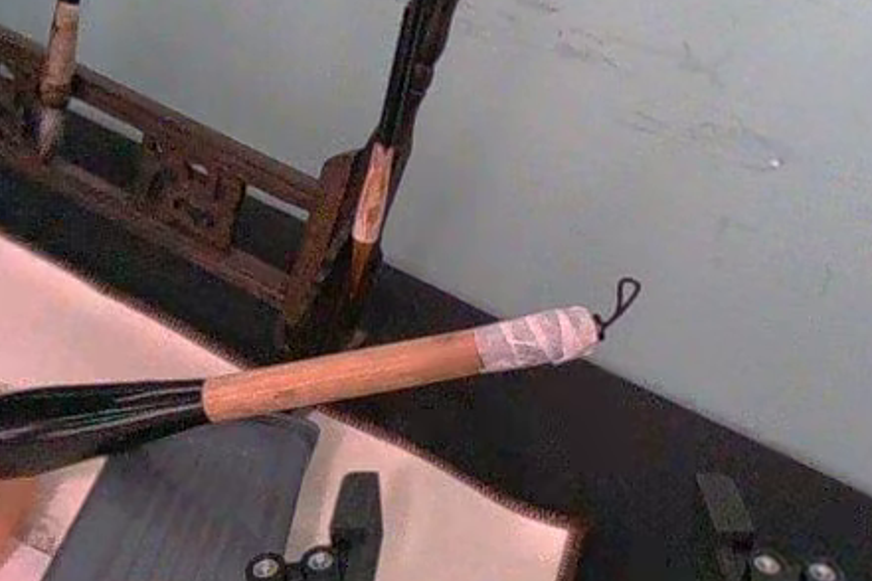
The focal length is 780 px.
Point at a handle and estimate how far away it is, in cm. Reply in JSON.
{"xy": [542, 338], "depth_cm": 21.9}
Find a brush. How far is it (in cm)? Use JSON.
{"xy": [64, 32], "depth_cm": 29.9}
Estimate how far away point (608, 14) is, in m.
0.410
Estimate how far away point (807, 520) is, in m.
0.411
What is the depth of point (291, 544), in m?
0.285
